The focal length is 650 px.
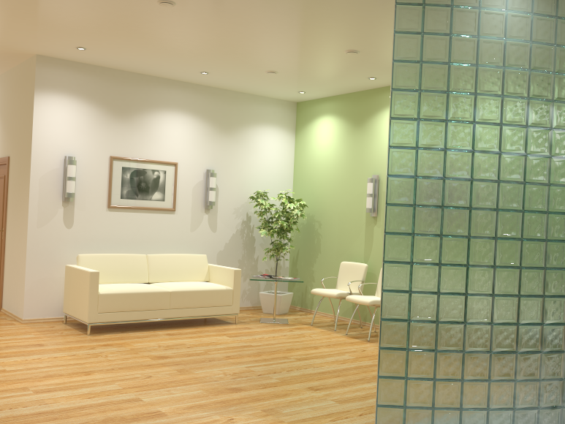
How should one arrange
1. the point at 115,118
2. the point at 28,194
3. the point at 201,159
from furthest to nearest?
the point at 201,159, the point at 115,118, the point at 28,194

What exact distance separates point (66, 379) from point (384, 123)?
5.37m

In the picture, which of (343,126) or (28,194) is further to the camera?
(343,126)

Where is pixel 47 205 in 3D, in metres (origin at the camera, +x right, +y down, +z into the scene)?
(-2.97, -0.08, 8.29)

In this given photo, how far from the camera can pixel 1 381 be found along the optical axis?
5438 mm

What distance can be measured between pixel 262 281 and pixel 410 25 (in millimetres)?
6387

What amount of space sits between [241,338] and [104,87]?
12.4 feet

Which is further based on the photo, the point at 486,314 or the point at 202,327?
the point at 202,327

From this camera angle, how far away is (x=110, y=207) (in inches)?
344

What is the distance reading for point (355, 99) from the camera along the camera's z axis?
9455 mm

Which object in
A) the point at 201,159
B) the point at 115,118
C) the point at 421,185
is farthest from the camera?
the point at 201,159

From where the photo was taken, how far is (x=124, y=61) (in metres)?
8.28

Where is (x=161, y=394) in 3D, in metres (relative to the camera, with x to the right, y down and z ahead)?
(-0.97, 1.47, 5.26)

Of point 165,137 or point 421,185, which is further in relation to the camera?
point 165,137

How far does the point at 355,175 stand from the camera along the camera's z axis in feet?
30.8

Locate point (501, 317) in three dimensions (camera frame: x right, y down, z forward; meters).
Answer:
(1.54, 0.74, 4.51)

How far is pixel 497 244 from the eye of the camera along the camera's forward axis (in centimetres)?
449

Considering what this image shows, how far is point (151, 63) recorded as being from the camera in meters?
8.31

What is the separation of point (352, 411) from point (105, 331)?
3899mm

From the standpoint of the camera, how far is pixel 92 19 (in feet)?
21.4

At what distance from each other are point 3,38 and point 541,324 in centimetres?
643

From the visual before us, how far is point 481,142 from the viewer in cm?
449

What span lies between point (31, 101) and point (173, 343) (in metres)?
3.56
